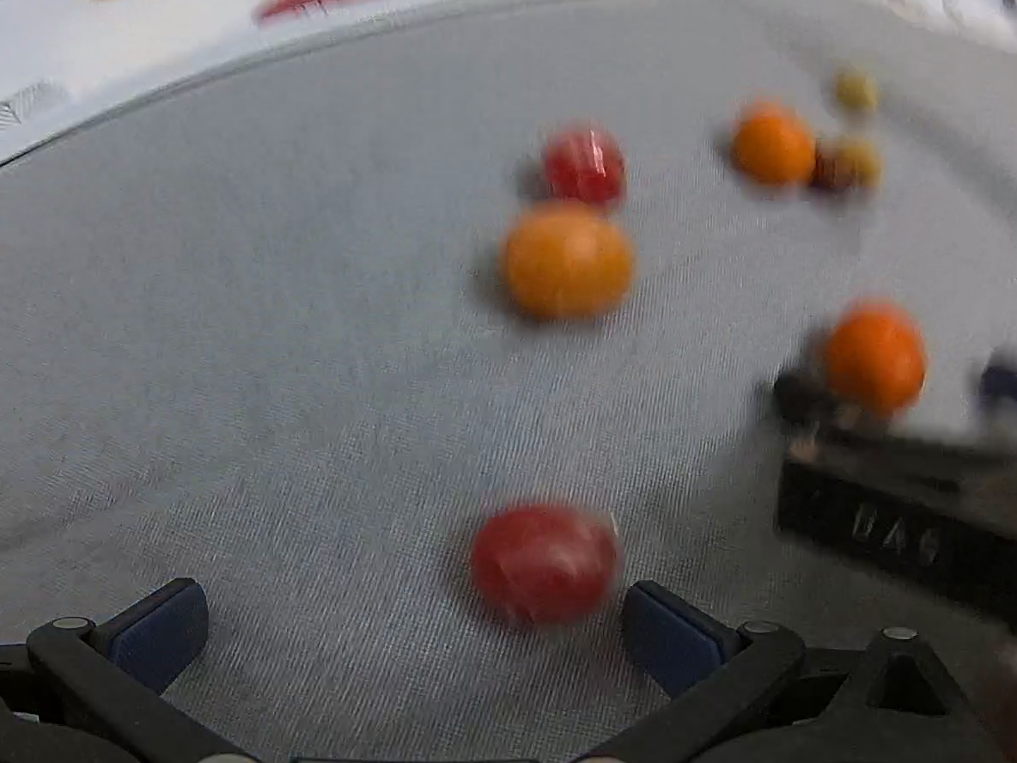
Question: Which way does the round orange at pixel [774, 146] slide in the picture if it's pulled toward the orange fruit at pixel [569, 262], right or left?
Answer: left

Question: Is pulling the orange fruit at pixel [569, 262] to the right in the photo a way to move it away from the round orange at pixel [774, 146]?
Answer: no

